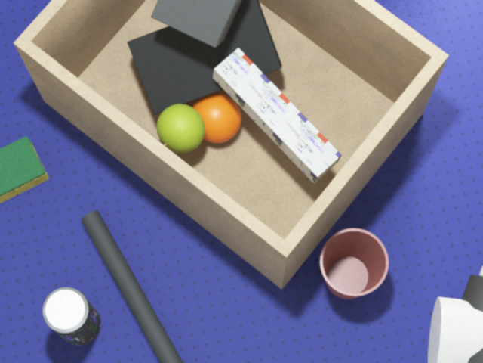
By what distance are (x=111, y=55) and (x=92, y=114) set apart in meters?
0.209

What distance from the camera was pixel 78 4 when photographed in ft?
4.865

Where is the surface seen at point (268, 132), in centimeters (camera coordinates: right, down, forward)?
(3.3, -5.9, 151.9)

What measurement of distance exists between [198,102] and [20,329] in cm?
36.4

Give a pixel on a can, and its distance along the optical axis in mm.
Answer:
(72, 316), 1441 mm

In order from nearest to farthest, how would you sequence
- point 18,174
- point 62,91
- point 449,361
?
point 449,361 → point 62,91 → point 18,174

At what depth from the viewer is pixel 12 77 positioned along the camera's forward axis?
1655 millimetres

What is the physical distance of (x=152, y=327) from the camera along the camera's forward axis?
60.88 inches

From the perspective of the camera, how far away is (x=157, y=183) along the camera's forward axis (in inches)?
61.52

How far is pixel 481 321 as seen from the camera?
135.7 centimetres

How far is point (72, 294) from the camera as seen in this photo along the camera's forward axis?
1448mm

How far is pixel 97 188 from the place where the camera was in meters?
1.616

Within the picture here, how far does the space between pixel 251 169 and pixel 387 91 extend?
0.204 m

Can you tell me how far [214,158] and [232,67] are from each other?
157 mm

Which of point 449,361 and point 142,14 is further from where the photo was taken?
point 142,14

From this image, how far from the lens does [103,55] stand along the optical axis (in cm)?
165.8

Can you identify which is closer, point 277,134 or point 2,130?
point 277,134

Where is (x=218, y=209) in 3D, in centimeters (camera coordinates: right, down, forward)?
(-2.6, 3.2, 141.6)
